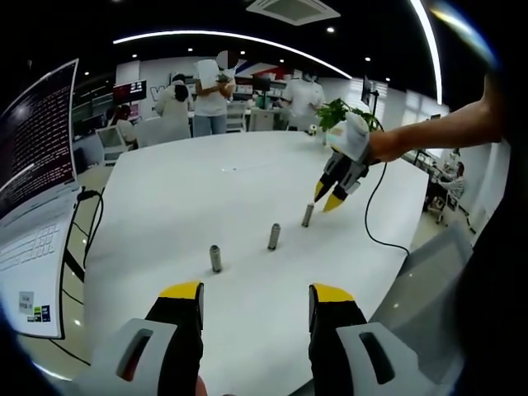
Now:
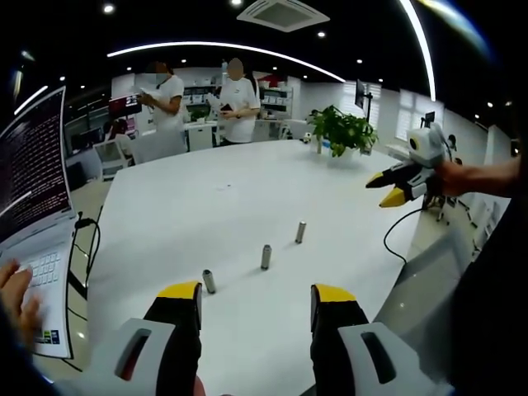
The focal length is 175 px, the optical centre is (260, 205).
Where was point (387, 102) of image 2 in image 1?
[393, 102]
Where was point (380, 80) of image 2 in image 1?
[387, 79]
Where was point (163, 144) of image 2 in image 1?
[168, 129]
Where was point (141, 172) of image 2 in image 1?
[146, 155]
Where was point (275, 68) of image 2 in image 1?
[282, 60]
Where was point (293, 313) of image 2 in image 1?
[300, 296]
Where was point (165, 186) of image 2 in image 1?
[169, 168]
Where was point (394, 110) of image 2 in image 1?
[400, 110]
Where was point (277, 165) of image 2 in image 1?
[283, 153]
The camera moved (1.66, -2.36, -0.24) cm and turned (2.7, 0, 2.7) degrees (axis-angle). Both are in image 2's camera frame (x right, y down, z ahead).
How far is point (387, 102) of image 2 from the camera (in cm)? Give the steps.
Match in image 1: (393, 102)
Lens distortion: too large to triangulate
Depth ≈ 367.0 cm
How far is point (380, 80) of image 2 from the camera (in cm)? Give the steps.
Match in image 1: (387, 79)
Lens distortion: too large to triangulate
Depth ≈ 345.9 cm
